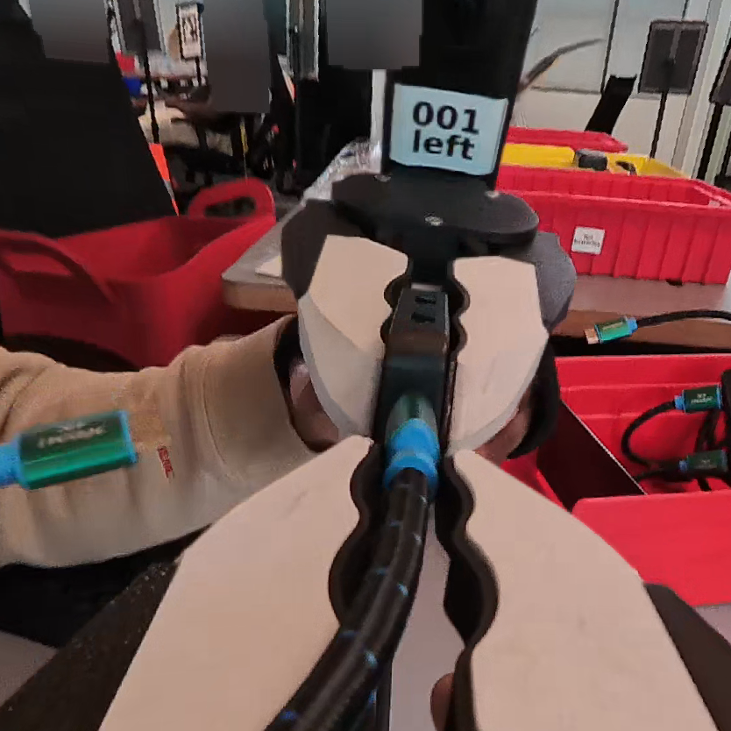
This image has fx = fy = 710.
Question: How much distance separates the camera from the spot at (521, 581)? (Unit: cm)
Answer: 9 cm.

Question: Estimate how far from the lens the spot at (150, 557) is. (Unit: cm)
Answer: 45 cm.

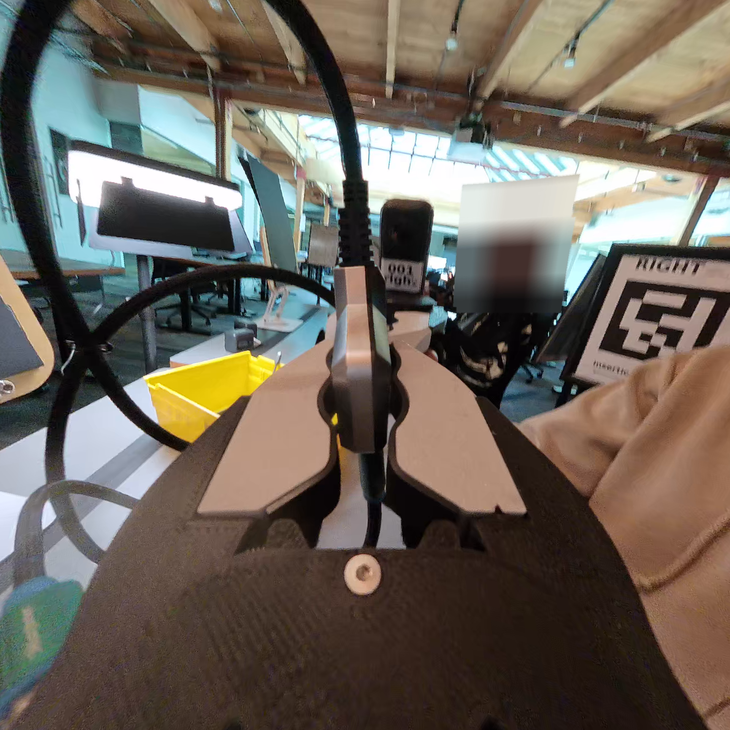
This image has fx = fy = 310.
Question: How much distance separates the camera from the spot at (21, 228)? (Unit: cm)
Answer: 8 cm.

Question: Estimate how far from the lens the spot at (338, 612) is. (Unit: cm)
Answer: 5 cm.

